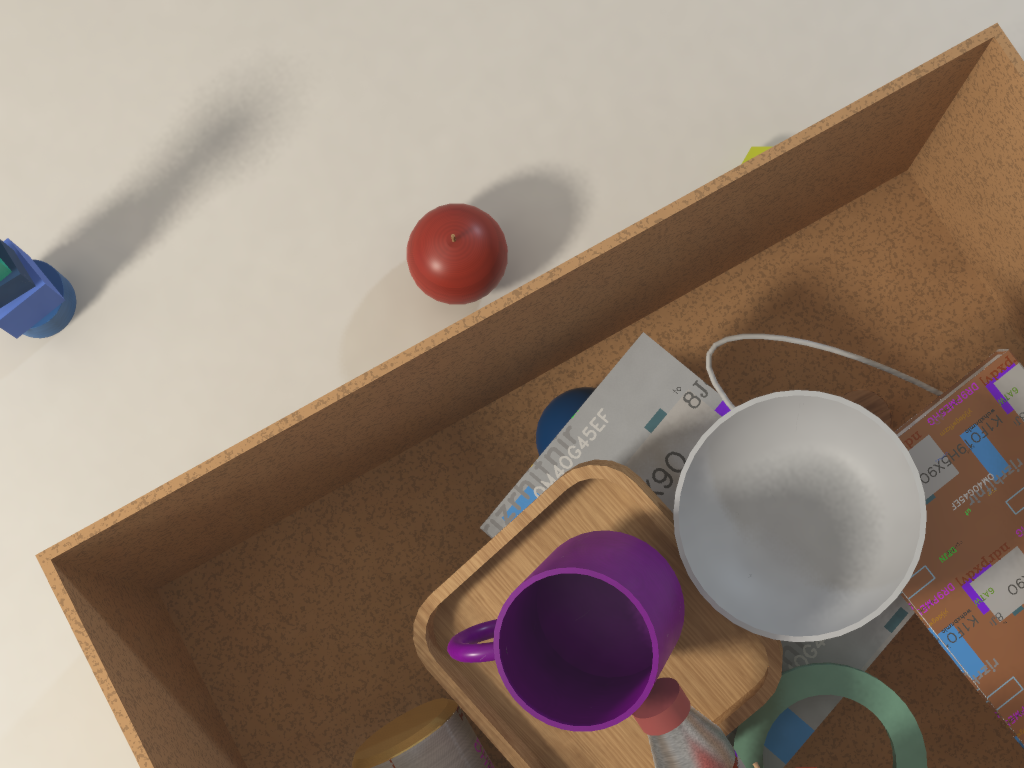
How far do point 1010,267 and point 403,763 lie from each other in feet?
1.627

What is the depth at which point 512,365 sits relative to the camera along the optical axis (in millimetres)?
969

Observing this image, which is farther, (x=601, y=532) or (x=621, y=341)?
(x=621, y=341)

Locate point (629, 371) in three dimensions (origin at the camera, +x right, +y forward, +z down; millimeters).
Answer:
(73, 955, -8)

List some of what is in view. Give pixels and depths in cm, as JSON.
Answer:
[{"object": "bowl", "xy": [800, 516], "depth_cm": 87.2}]

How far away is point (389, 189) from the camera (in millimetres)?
1077

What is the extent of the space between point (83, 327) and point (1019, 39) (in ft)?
2.257

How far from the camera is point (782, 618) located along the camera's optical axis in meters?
0.852

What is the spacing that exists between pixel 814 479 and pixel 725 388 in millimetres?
175

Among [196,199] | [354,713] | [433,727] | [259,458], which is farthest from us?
[196,199]

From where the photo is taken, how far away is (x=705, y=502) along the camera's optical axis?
2.884 feet

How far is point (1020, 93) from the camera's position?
2.815ft

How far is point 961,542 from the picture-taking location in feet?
2.891

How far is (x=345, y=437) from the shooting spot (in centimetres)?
90.9

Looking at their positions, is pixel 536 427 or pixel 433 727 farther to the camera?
pixel 536 427

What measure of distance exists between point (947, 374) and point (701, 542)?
0.264 m

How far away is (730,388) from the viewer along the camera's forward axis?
1037 millimetres

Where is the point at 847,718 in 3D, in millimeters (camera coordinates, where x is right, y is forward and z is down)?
(217, 990, 216)
